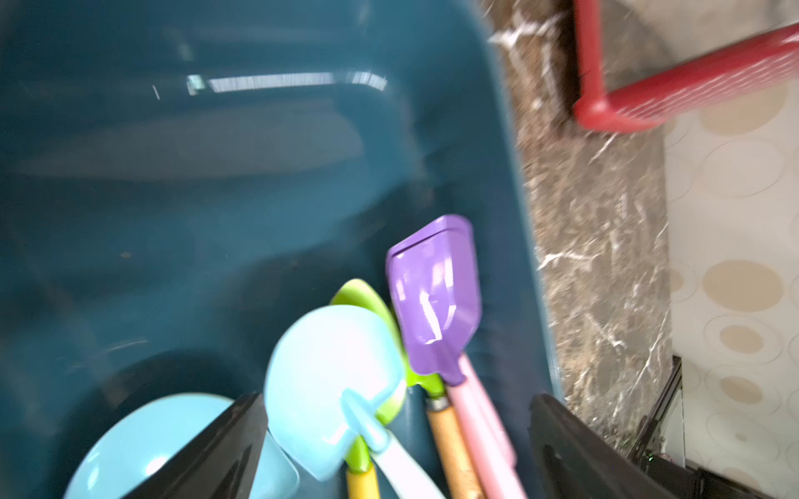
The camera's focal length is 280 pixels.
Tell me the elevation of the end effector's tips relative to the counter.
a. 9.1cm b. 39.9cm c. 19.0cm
a. 9.1cm

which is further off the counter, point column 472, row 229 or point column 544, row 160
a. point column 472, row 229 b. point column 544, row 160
a. point column 472, row 229

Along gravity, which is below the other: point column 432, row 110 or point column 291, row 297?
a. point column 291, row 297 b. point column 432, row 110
a. point column 291, row 297

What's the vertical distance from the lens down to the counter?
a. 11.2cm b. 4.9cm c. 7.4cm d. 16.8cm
d. 16.8cm

